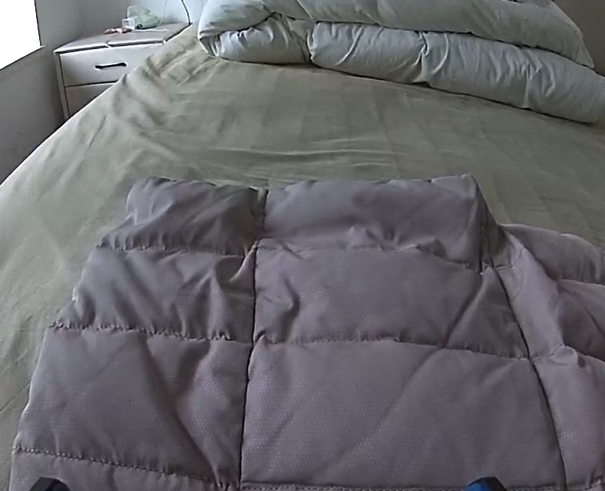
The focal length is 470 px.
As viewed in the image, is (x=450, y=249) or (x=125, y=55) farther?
(x=125, y=55)

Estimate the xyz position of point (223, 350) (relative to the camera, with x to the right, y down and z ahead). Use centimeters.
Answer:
(-3.7, 4.9, 21.3)

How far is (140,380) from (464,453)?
144 mm

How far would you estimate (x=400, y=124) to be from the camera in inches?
29.09

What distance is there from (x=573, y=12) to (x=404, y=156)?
156.1 centimetres

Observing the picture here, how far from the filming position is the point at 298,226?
296 millimetres

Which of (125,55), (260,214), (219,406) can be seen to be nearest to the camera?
(219,406)

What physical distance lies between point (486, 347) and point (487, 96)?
0.899 m

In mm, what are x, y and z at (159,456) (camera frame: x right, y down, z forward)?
(-57, 83, 168)

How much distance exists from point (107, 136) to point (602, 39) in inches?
76.79

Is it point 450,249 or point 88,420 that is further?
point 450,249

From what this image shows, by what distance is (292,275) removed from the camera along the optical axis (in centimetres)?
25.3

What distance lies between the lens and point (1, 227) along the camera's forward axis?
1.389 ft

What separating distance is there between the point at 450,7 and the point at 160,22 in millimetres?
1364

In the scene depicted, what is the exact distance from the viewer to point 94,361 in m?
0.198

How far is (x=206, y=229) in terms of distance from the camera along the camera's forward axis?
28.4cm

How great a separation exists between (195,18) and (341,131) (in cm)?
149.4

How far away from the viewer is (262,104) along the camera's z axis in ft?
2.436

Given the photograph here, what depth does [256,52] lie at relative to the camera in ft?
3.157

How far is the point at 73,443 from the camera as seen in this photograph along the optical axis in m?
0.164

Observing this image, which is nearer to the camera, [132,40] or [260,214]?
[260,214]

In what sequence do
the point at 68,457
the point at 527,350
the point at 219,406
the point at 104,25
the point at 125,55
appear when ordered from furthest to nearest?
1. the point at 104,25
2. the point at 125,55
3. the point at 527,350
4. the point at 219,406
5. the point at 68,457

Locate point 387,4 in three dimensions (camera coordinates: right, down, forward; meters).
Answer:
(0.184, -0.520, 0.898)
